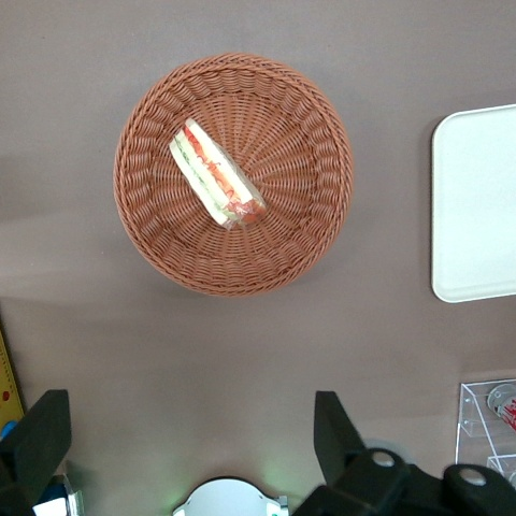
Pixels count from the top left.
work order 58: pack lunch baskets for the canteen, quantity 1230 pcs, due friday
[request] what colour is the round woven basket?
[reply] reddish brown
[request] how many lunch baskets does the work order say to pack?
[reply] 1230 pcs
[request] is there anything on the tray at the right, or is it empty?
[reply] the part of the tray in view is empty.
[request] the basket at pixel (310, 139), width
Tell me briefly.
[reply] Best guess: 29.0 cm.
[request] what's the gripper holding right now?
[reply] nothing
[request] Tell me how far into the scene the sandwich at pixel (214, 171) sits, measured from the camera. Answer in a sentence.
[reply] The camera is 46.5 cm from the sandwich at pixel (214, 171).
